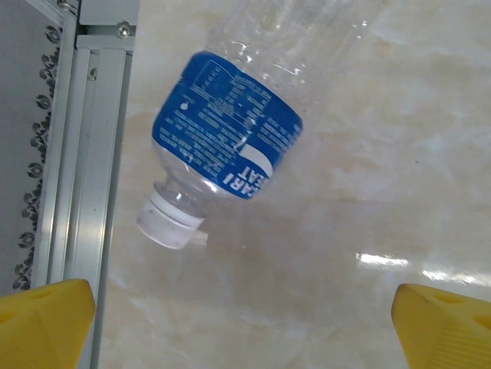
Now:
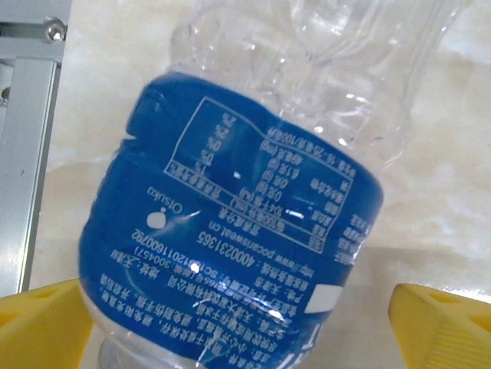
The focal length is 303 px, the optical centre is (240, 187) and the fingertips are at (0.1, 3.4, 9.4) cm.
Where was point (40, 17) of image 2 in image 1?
[114, 20]
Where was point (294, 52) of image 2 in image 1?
[251, 44]
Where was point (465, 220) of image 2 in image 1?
[379, 142]
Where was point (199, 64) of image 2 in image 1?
[214, 45]
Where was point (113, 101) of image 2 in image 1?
[164, 73]
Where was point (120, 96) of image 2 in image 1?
[169, 70]
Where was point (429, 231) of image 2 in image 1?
[357, 149]
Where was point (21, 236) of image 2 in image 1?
[106, 159]
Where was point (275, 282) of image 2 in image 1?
[226, 136]
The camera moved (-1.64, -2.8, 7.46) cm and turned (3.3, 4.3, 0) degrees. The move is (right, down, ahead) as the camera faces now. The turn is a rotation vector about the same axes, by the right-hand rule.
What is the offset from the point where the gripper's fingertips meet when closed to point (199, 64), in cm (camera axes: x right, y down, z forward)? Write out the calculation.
Match in image 1: (214, 45)
Lens distortion: small
Corrected for the turn = (214, 45) rotated by (-3.3, -4.3, 0) degrees = (192, 65)
Disparity in x = 192 − 199 = -7 px, too small to triangulate
Estimated depth ≈ 11.9 cm
Right of the camera = (x − centre x) × depth / focal length = (199 − 240) × 11.9 / 303 = -1.6 cm
Down from the camera = (y − centre y) × depth / focal length = (64 − 187) × 11.9 / 303 = -4.8 cm
From the fingertips = (right, down, depth) − fingertips = (-1.6, -4.8, 11.9) − (0.1, 3.4, 9.4) = (-1.7, -8.2, 2.5) cm
Between the fingers? no
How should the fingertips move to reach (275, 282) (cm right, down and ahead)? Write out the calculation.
Match in image 1: (226, 136)
Lens distortion: small
Corrected for the turn = (226, 136) rotated by (-3.3, -4.3, 0) degrees = (203, 154)
Disparity in y = 154 − 282 = -128 px
Pixels from centre = 154 − 187 = -33 px
Depth = (focal length × move down − pixels from centre × move ahead) / disparity = (303 × (-2.8) − (-33) × 7.46) / (-128) = (-848.4 − (-246.18)) / (-128) = -602.22 / (-128) = 4.7 cm
Right of the camera = (x − centre x) × depth / focal length = (275 − 240) × 4.7 / 303 = 0.5 cm
Down from the camera = (y − centre y) × depth / focal length = (282 − 187) × 4.7 / 303 = 1.5 cm
From the fingertips = (right, down, depth) − fingertips = (0.5, 1.5, 4.7) − (0.1, 3.4, 9.4) = (0.4, -1.9, -4.7) cm
Between the fingers? no
